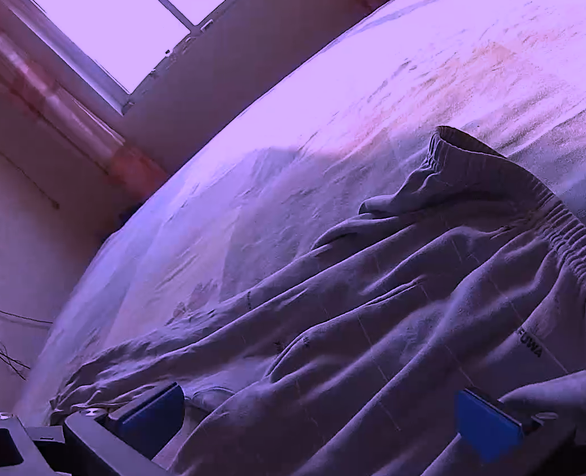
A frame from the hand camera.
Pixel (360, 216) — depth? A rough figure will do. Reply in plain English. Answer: Depth: 0.3 m.
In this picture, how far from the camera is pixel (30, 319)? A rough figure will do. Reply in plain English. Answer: Roughly 2.0 m from the viewpoint.
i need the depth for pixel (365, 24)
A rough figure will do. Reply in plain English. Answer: Its depth is about 1.2 m.
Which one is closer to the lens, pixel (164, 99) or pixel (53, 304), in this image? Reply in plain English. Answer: Closer: pixel (53, 304)
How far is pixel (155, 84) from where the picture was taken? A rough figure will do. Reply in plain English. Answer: Somewhere near 2.5 m.
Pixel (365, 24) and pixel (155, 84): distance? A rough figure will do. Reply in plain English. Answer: About 1.7 m.
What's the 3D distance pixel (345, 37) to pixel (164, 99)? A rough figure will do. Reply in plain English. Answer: roughly 1.6 m
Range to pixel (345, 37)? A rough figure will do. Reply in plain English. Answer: Looks like 1.2 m.
